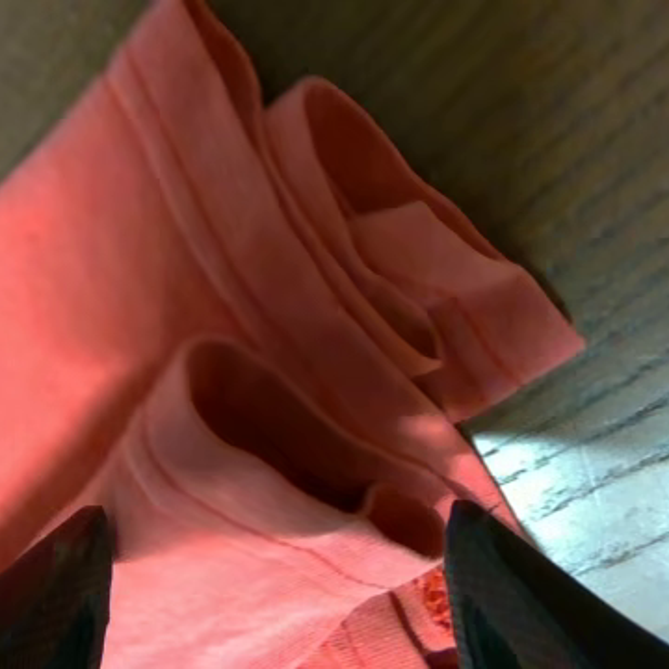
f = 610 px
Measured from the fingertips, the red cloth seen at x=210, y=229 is 52 mm away.
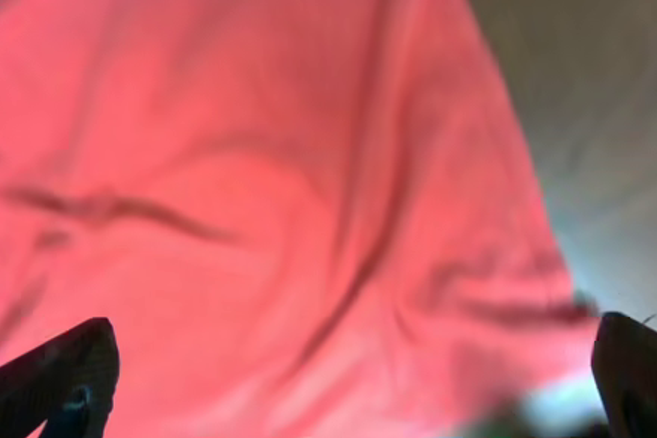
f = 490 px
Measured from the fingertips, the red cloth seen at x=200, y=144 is 299 mm away.
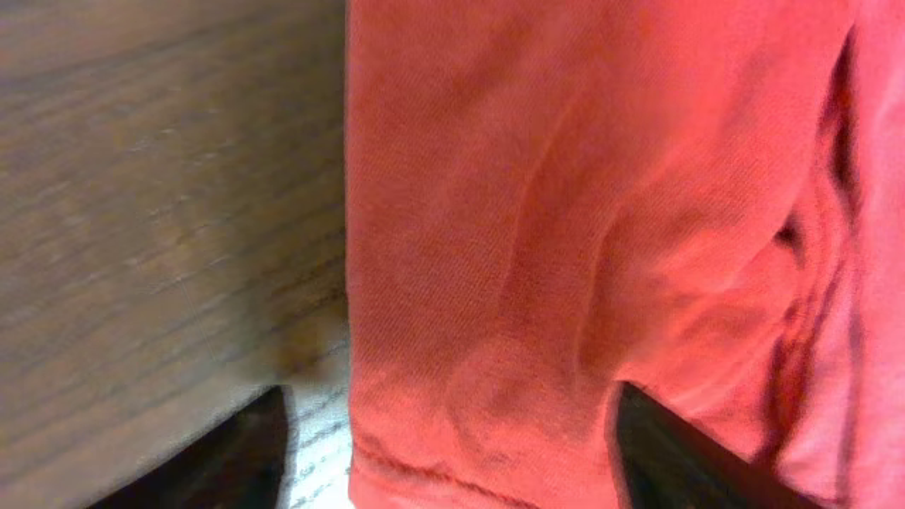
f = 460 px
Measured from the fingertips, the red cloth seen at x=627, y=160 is 67 mm away.
